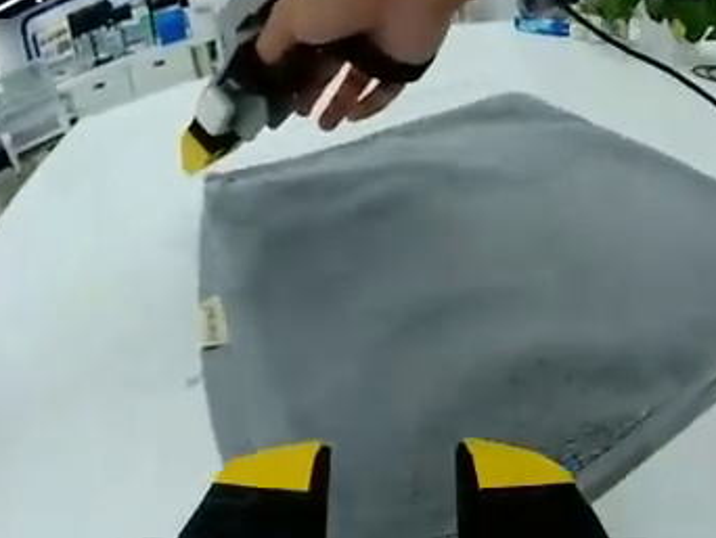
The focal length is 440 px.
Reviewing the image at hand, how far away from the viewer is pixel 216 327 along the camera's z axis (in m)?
0.231

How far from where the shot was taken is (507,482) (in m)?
0.086

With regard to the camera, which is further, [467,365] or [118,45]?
[118,45]

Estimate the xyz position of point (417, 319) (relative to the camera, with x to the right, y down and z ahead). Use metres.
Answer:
(0.028, 0.024, 0.209)

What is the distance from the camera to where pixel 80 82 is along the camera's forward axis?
2.221 metres

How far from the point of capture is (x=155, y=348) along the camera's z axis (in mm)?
227

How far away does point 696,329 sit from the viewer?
0.166m

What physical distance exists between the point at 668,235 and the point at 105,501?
0.333 meters

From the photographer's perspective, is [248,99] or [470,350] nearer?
[470,350]

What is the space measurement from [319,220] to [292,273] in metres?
0.054

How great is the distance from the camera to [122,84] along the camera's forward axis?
2.334 metres

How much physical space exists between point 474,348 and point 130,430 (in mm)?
166

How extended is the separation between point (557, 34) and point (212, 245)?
98.7cm

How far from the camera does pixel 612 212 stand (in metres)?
0.253

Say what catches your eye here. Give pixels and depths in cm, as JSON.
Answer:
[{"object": "grey towel", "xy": [488, 289], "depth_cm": 21.8}, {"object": "white table", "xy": [70, 342], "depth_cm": 24.0}]

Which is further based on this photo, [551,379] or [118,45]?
[118,45]

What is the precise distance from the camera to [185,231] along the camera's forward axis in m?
0.321

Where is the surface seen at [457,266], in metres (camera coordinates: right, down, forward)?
(0.053, -0.001, 0.236)
